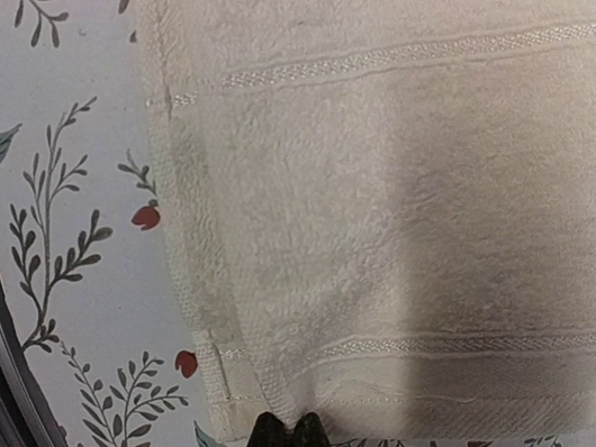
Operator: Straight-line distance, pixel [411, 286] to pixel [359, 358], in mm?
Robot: 25
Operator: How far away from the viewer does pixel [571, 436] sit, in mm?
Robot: 118
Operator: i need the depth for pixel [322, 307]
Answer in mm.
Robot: 99
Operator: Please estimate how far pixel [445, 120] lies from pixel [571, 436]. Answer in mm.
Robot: 144
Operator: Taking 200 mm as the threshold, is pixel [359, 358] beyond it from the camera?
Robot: No
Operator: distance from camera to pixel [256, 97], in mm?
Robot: 91
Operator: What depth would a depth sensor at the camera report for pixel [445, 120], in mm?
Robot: 92
